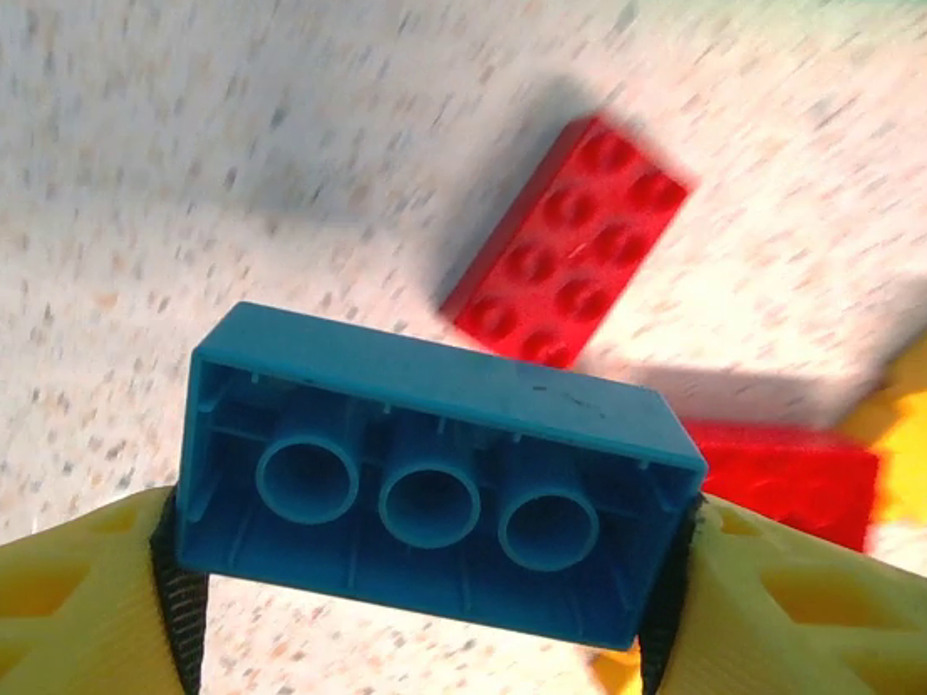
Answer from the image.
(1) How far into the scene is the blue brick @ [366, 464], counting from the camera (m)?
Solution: 0.089 m
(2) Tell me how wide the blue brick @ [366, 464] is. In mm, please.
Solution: 35 mm
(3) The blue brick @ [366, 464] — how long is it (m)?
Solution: 0.061 m
